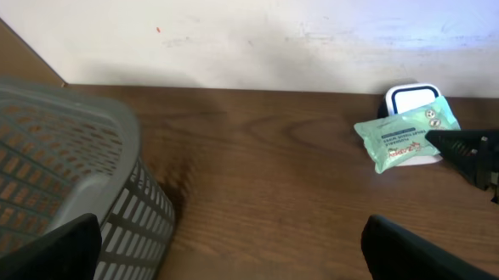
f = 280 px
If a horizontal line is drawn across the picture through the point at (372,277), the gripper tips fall above it.
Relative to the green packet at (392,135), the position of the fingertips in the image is lower.
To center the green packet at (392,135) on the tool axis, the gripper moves 0.239 metres right and 0.109 metres down.
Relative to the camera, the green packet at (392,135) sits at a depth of 0.403 metres.
